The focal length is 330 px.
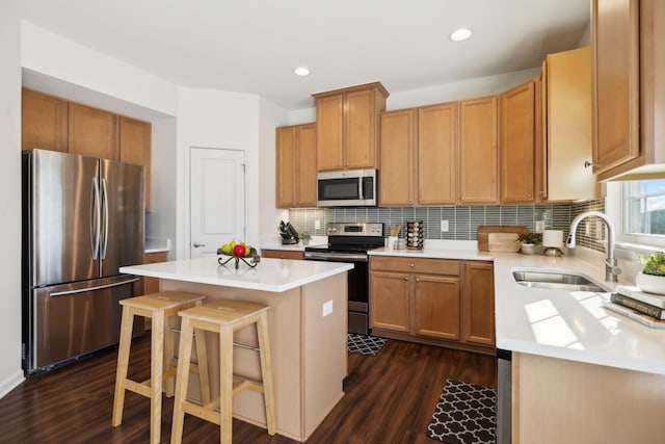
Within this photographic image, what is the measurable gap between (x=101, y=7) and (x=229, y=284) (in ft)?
7.17

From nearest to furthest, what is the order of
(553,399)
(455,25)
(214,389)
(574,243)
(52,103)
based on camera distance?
1. (553,399)
2. (574,243)
3. (214,389)
4. (455,25)
5. (52,103)

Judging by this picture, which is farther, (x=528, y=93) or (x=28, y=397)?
(x=528, y=93)

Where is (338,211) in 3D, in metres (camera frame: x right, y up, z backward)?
(0.07, 0.13, -4.16)

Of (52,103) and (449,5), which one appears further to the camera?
(52,103)

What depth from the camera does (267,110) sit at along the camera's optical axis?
13.3 ft

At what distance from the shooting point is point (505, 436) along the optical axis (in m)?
1.07

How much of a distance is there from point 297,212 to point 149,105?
207cm

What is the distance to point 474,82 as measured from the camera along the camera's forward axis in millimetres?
3449

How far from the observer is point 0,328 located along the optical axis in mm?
2246

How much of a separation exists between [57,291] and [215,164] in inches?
74.2

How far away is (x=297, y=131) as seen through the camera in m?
4.16

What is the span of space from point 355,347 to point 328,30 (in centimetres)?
270

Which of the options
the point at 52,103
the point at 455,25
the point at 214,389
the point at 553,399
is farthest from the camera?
the point at 52,103

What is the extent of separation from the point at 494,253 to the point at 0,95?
406 cm

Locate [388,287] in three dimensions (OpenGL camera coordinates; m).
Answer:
(0.55, -0.64, -3.24)

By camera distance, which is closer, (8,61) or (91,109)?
(8,61)

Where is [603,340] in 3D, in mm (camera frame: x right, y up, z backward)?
(735, -322, -896)

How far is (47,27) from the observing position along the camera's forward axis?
2.52 m

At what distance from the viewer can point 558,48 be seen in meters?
2.78

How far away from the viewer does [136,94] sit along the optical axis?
321 centimetres

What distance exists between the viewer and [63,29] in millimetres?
2547

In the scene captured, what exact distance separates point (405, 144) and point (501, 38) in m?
1.21
